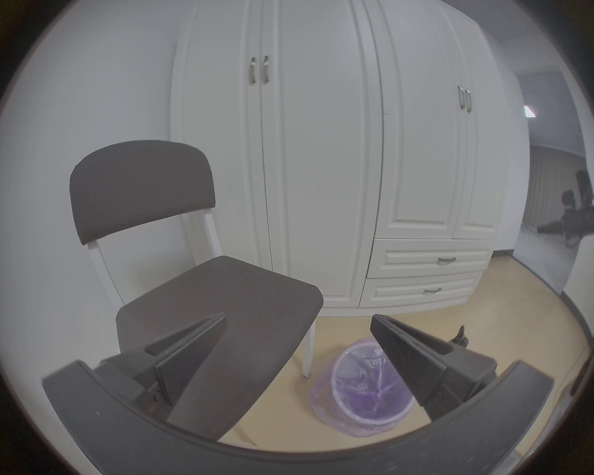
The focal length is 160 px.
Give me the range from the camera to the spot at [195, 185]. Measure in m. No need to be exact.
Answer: ~0.40m
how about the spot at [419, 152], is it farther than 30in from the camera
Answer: no
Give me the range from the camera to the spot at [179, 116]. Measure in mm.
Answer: ~446mm
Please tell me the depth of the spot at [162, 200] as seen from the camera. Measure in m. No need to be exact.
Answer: ~0.32m
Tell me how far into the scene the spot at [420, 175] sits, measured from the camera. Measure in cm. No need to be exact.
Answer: ~46cm
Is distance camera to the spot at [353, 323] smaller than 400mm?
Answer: no
